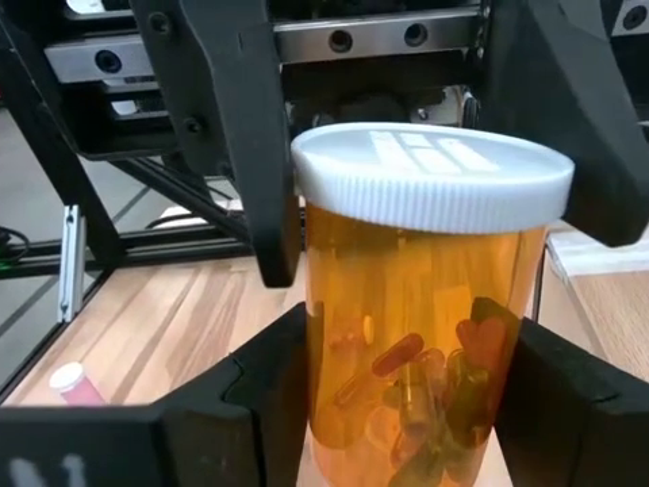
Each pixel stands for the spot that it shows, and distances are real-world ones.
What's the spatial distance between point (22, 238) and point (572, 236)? Roughly 30.6 inches.
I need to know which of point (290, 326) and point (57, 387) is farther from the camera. Point (57, 387).
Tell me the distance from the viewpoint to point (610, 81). Roughly 3.1 inches.
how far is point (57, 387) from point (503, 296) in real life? Roughly 16.5 inches.
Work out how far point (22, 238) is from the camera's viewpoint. Roughly 28.1 inches.
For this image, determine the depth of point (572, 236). Roughly 10.5 inches.
